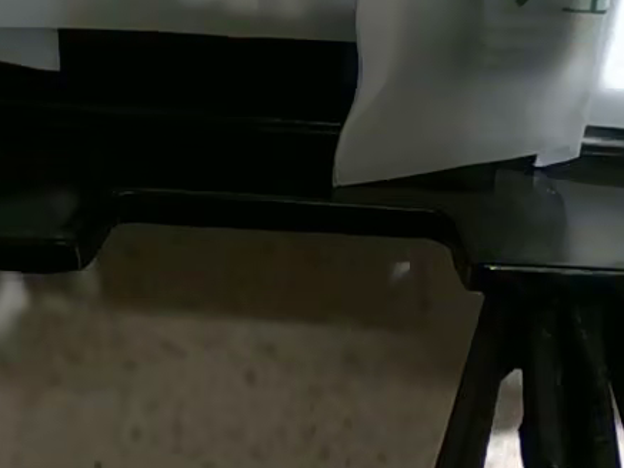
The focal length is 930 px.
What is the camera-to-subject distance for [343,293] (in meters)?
0.16

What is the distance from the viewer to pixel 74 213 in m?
0.10

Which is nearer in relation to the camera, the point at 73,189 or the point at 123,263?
the point at 73,189

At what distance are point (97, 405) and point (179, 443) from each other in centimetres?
1.5

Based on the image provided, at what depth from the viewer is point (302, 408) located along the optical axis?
167 millimetres

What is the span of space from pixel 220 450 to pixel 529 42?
9.4cm

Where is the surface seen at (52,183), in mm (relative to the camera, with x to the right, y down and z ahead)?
(-28, -5, 111)

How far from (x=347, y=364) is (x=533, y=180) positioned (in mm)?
56

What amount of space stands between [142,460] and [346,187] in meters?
0.08

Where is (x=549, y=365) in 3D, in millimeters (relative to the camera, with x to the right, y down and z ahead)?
(28, 15, 106)

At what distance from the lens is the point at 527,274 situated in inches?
3.85

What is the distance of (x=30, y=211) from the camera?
0.340ft

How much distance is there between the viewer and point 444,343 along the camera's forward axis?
16.0cm

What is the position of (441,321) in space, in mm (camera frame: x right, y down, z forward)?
(22, 15, 158)

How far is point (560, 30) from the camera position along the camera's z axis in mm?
114

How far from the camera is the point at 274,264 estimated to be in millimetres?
156

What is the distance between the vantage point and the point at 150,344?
16.3cm

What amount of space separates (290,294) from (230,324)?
1.2cm
